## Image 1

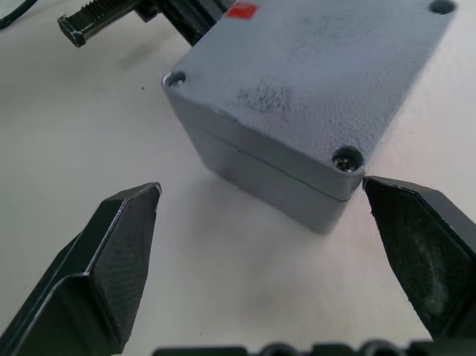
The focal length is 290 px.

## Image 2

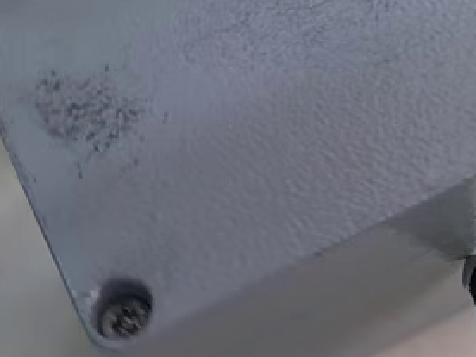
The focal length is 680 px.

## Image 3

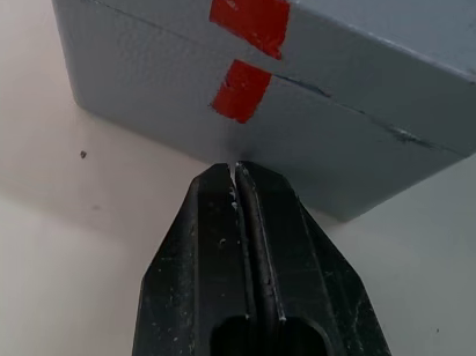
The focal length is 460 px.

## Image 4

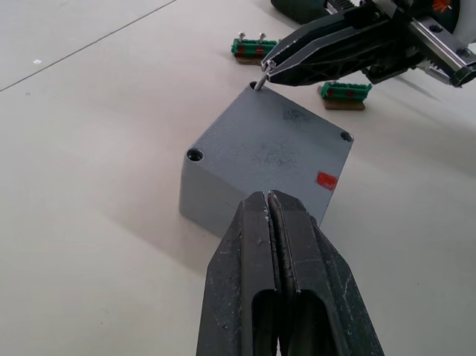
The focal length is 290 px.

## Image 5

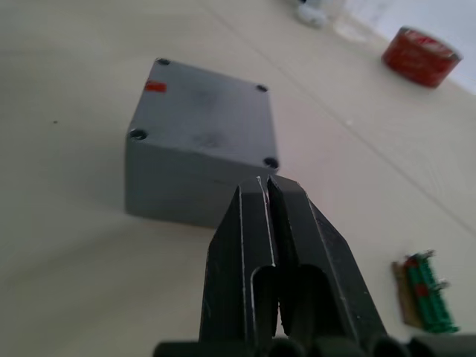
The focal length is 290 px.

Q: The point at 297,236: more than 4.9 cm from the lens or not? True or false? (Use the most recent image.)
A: true
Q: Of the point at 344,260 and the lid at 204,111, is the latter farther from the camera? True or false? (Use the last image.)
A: true
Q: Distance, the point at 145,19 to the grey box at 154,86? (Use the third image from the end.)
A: 1.6 cm
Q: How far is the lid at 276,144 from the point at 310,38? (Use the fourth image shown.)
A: 6.5 cm
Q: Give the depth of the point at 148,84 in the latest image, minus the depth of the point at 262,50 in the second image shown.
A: 6.4 cm
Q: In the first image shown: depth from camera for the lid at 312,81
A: 9.3 cm
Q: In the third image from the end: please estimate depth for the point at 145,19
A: 6.6 cm
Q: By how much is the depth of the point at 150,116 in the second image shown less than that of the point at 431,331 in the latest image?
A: 8.6 cm
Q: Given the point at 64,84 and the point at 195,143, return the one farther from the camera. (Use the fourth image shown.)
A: the point at 64,84
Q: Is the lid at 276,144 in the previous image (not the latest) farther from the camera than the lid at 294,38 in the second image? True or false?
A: true
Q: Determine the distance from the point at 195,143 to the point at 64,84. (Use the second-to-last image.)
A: 14.0 cm
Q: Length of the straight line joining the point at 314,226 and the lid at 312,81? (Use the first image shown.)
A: 5.9 cm
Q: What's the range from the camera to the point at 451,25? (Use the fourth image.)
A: 15.4 cm
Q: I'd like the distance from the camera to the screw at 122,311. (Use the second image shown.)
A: 7.9 cm
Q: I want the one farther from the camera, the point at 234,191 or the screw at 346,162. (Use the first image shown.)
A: the point at 234,191
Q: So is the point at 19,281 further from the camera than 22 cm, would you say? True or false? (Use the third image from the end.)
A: false
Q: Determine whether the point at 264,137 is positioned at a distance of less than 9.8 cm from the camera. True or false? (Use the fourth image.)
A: false
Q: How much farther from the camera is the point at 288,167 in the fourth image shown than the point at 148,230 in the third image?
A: 5.0 cm
